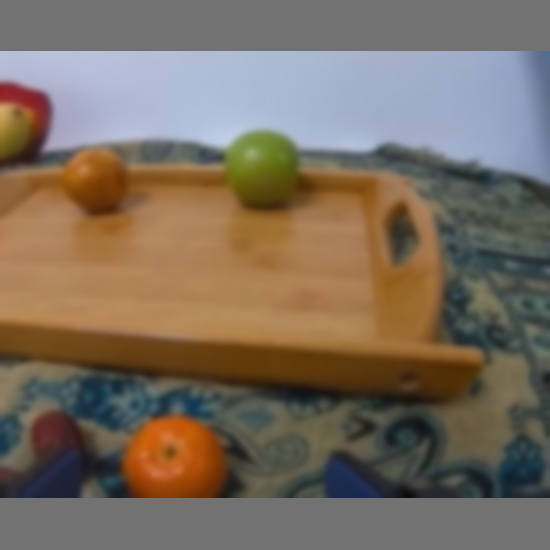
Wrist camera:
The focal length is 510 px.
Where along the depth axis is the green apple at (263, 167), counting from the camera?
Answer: 368 mm.
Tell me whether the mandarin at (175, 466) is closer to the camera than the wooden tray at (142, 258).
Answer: Yes.
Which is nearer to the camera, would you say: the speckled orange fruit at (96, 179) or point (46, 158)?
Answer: The speckled orange fruit at (96, 179).
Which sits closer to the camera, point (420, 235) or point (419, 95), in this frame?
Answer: Point (420, 235).
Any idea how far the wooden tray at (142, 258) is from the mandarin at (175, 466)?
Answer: 181 mm.
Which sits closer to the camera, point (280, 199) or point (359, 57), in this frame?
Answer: Point (280, 199).
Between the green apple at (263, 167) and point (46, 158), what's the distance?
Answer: 400 mm.
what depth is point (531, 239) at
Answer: 400 mm.
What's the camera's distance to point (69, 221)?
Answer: 375 mm.
